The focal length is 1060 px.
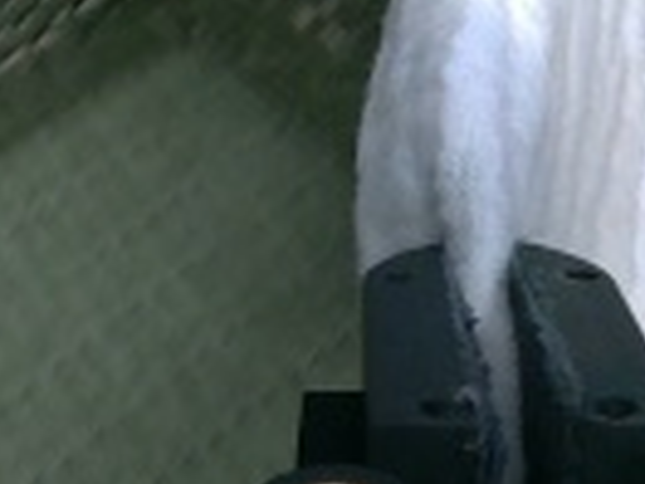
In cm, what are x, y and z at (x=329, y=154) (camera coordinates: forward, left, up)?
(35.0, -0.3, 2.9)

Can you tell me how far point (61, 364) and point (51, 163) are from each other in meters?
0.08

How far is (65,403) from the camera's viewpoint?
31.7 cm

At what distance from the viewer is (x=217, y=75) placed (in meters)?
0.38

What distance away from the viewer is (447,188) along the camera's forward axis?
0.325 ft

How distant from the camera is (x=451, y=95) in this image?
0.336 ft

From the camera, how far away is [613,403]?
79 mm

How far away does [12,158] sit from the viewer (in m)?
0.37

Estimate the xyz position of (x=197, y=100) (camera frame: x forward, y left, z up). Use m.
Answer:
(0.373, 0.043, 0.049)

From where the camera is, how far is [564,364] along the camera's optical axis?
0.275 feet

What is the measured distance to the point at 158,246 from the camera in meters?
0.34

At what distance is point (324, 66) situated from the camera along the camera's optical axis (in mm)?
312

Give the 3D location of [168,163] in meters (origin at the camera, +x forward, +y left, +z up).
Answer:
(0.360, 0.051, 0.026)
